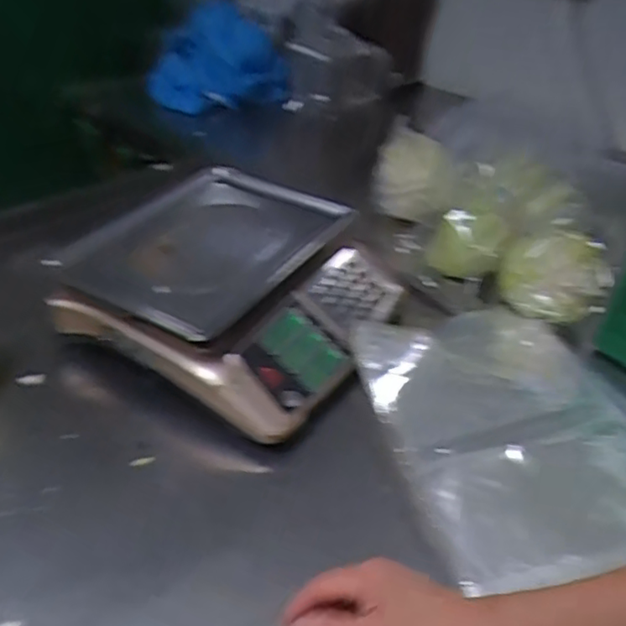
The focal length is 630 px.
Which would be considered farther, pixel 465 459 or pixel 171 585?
pixel 465 459

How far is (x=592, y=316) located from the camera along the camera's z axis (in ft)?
2.63

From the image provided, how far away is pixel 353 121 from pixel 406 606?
3.476ft

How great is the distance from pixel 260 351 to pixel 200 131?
642mm

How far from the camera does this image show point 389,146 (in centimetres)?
91.2

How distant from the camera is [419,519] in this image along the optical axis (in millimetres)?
613

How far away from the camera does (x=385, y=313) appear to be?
0.82 metres

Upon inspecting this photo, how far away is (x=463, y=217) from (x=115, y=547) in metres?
0.57

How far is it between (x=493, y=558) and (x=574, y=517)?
0.343 ft

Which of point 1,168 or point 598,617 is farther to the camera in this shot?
point 1,168

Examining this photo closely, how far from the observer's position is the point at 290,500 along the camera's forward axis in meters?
0.62

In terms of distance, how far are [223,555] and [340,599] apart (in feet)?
0.60

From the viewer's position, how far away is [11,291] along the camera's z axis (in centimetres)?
81.8

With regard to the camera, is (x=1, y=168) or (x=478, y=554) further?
(x=1, y=168)

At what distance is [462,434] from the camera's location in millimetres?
700

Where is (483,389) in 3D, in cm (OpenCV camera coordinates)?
(20.2, 9.1, 74.0)

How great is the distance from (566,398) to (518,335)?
108mm

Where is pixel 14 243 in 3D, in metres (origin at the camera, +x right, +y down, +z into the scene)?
(-0.418, -0.097, 0.877)

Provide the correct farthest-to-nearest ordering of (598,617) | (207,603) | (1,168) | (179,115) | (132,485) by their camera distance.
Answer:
(1,168)
(179,115)
(132,485)
(207,603)
(598,617)

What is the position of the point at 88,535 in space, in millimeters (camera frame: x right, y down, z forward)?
(-207, 206, 578)

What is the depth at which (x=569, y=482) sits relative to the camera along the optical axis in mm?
661

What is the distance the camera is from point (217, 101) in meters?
1.20

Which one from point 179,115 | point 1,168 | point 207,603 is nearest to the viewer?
point 207,603
